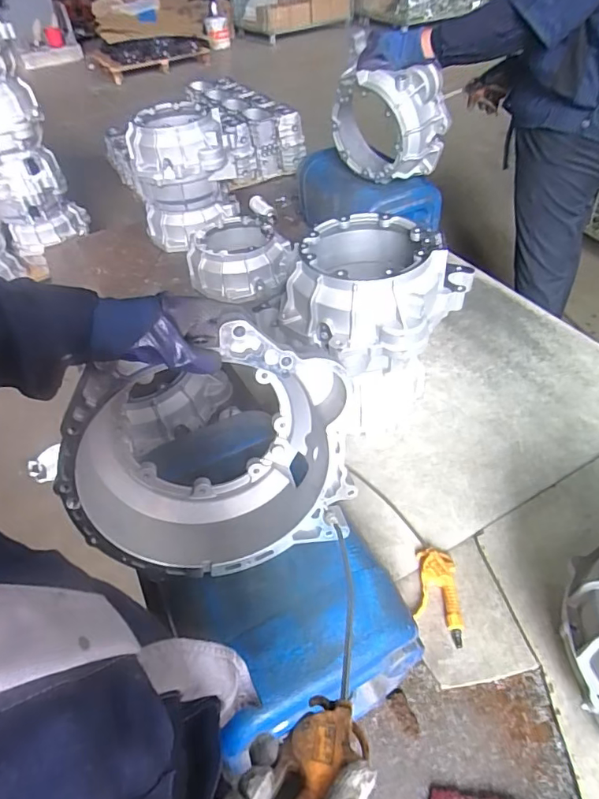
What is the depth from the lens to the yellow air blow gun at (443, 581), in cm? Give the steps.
Opposite edges: (424, 547), (461, 648)
True size across the line of sight ≈ 18.1 cm
Apparent size = √((461 - 424)² + (648 - 547)²) = 108 px
Focal length ≈ 500 px
Distance from the camera = focal length · true size / apparent size = 500 · 18.1 / 108 = 83.8 cm
